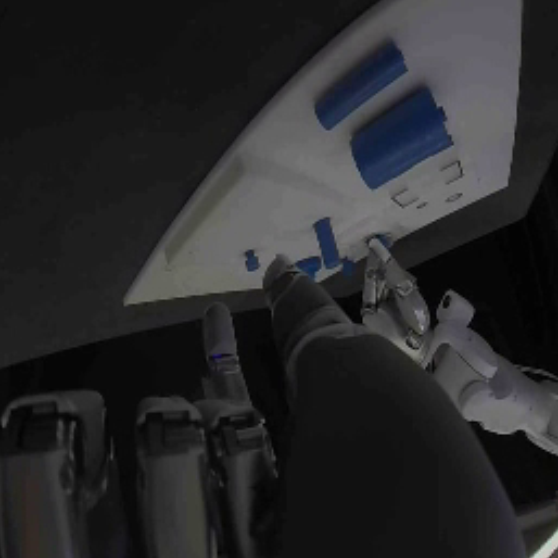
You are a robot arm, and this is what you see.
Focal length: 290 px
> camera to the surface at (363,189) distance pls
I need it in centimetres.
About 26.2 centimetres
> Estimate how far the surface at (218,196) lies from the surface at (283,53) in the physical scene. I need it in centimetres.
About 8.2 centimetres
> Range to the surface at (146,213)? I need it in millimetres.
About 205 millimetres
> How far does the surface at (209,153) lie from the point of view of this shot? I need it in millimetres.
About 180 millimetres
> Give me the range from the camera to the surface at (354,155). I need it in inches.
About 7.2 inches
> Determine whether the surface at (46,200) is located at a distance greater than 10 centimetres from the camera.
Yes
